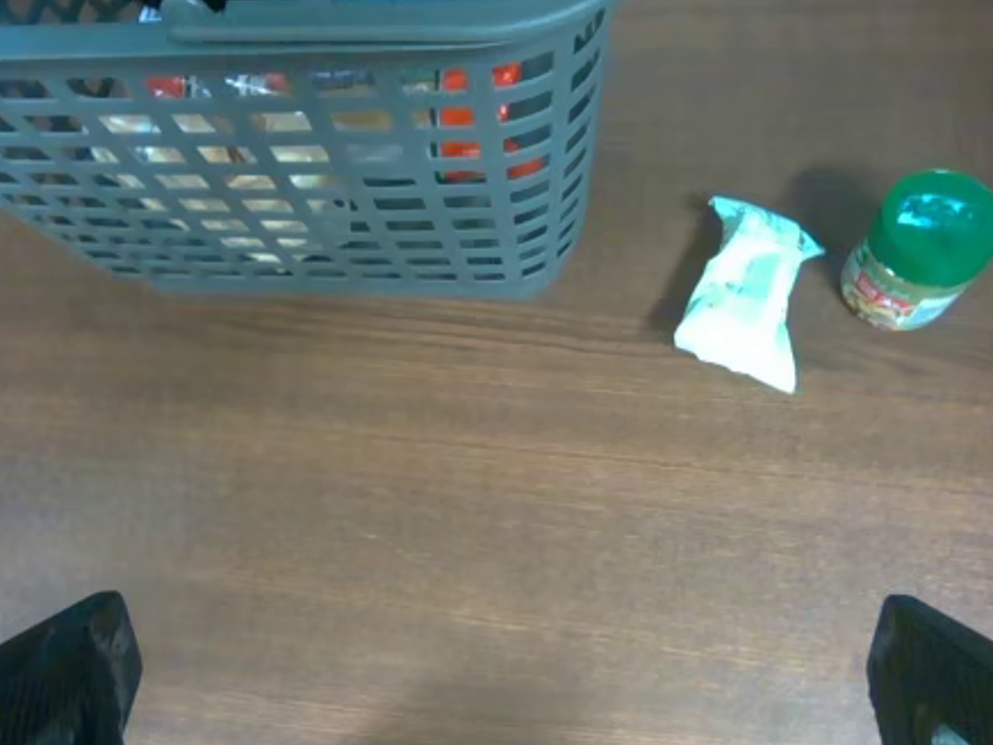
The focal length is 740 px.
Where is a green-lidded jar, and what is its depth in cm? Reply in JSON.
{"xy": [930, 247], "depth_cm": 40.5}
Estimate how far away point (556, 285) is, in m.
0.516
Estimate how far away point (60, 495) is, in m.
0.494
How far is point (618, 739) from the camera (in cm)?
40.1
